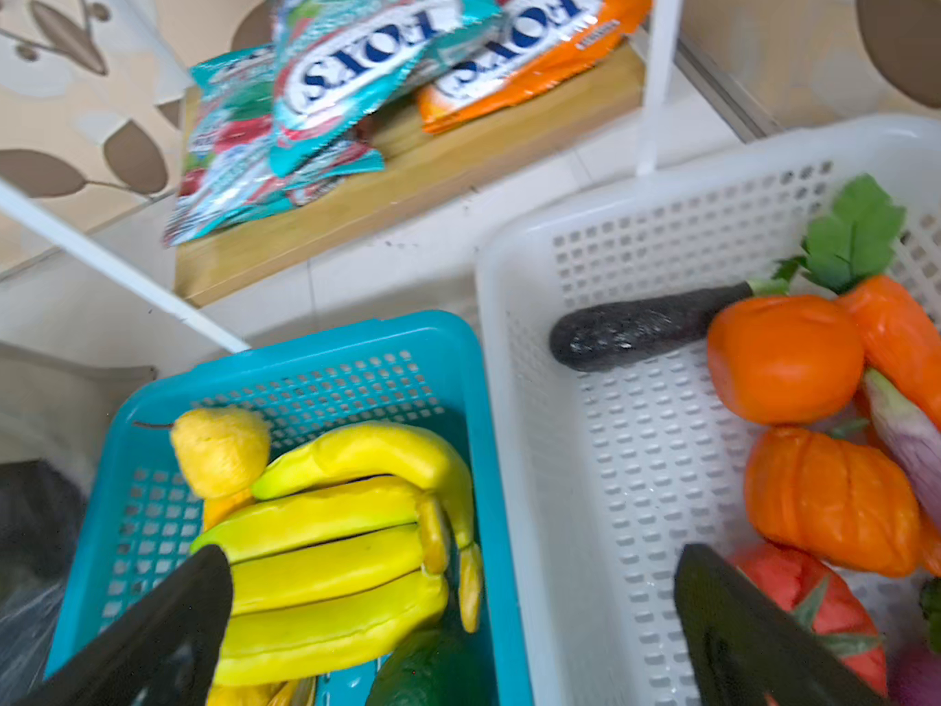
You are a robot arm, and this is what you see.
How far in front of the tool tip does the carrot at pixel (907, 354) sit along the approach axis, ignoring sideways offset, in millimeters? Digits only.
141
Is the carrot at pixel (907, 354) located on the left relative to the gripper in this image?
no
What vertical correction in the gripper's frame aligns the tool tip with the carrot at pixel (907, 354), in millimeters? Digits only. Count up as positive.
-42
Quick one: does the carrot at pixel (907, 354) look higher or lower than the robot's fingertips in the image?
higher
